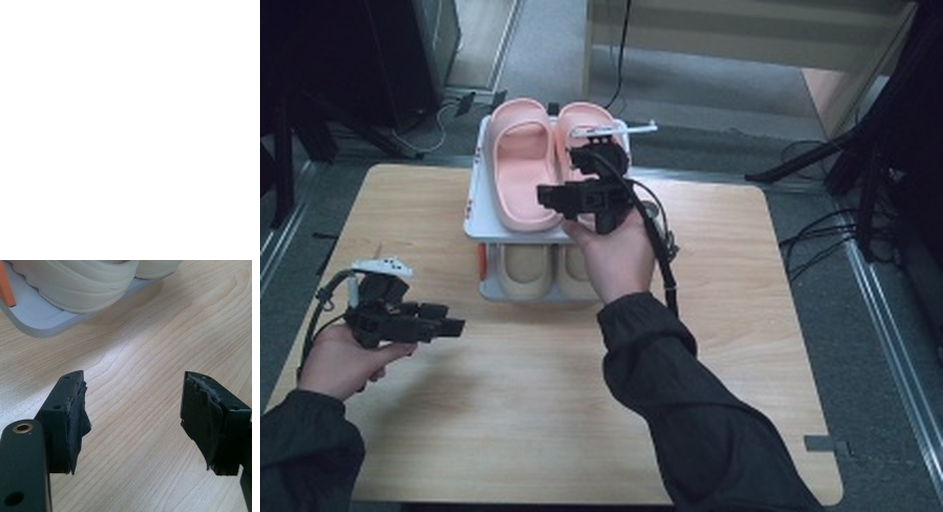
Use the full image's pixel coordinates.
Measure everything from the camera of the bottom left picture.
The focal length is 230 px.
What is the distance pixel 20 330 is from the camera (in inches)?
7.16

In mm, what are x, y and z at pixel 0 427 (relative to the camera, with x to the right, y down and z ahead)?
(-85, 28, 149)

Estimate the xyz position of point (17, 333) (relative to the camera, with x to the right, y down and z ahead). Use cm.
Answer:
(-8.9, -4.2, 18.0)

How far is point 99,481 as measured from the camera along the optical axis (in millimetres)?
164

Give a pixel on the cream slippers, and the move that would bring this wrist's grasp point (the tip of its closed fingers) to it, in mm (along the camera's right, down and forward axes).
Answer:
(82, 281), offset (-35, -80, 56)

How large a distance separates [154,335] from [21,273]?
0.139 metres

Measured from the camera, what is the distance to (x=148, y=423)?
20.1 centimetres

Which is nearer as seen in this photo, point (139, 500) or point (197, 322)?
point (139, 500)

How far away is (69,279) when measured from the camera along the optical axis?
0.167m

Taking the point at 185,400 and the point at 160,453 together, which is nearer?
the point at 185,400

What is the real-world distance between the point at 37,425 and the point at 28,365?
0.382ft

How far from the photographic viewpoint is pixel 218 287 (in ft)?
1.111

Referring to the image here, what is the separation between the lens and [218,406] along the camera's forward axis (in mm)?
81

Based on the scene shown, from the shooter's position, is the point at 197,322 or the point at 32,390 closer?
the point at 32,390

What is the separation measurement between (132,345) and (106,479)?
0.126 meters

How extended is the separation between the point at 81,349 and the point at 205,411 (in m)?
0.138

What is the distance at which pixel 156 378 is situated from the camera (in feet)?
0.736

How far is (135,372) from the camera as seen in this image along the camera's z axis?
0.707ft
